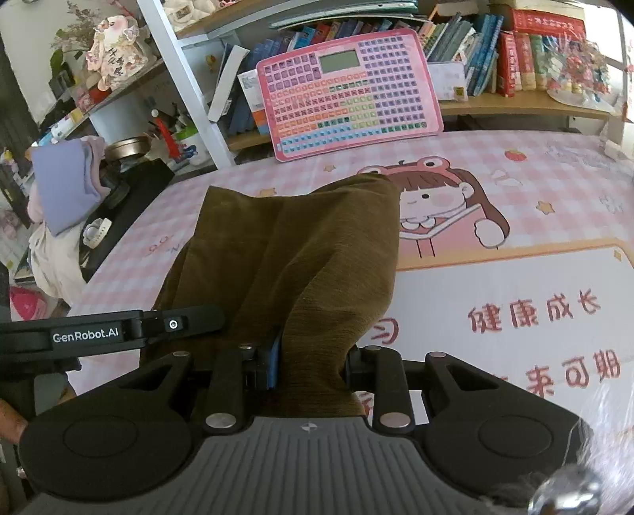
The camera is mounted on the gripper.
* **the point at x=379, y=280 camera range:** 13.6 cm
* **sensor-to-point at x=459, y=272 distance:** 24.9 cm
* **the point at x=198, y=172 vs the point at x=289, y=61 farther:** the point at x=198, y=172
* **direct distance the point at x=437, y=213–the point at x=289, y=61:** 40.0 cm
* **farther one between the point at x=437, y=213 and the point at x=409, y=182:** the point at x=409, y=182
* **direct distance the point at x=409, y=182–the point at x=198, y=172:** 55.0 cm
